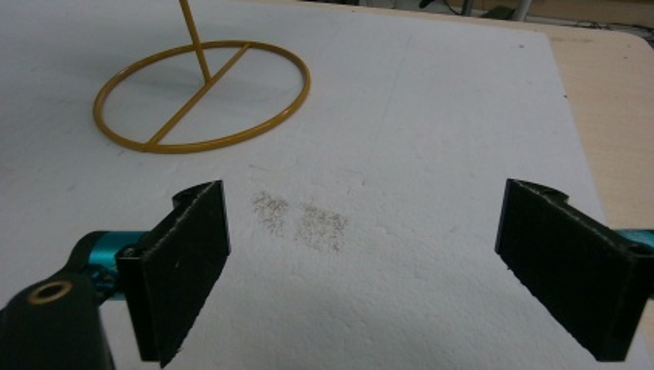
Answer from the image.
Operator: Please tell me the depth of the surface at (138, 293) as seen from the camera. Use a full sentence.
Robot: The surface at (138, 293) has a depth from the camera of 6 cm.
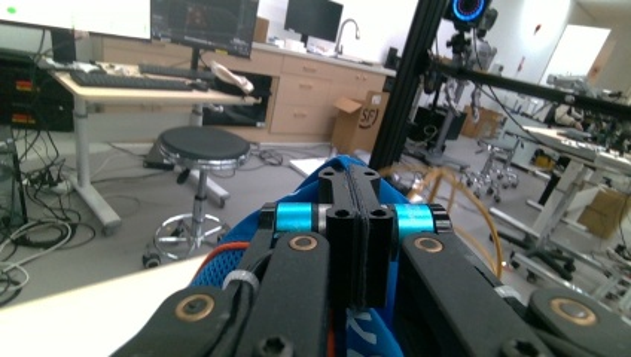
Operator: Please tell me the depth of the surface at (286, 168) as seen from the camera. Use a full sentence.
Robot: The surface at (286, 168) has a depth from the camera of 251 cm.
